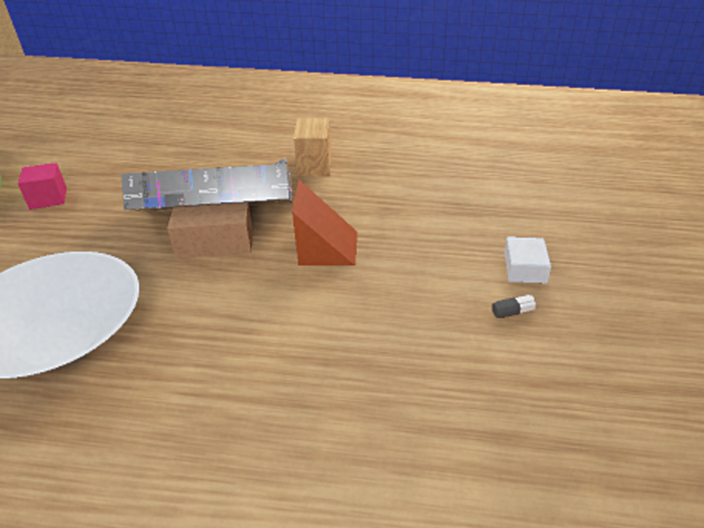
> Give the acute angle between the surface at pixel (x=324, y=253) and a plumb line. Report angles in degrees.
0 deg
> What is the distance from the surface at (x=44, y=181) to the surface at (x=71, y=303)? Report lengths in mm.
182 mm
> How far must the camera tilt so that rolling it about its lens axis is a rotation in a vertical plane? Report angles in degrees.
40 deg
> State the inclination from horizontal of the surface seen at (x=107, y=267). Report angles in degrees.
43 deg
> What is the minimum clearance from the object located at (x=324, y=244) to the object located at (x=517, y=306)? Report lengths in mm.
135 mm
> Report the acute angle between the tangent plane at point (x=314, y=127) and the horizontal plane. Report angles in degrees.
0 deg
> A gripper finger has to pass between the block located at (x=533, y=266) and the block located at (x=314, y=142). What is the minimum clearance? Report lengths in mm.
230 mm
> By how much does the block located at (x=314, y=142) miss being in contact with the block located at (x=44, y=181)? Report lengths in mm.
251 mm
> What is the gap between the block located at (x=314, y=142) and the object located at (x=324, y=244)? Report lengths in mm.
106 mm
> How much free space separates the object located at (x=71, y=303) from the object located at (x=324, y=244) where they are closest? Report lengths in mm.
136 mm
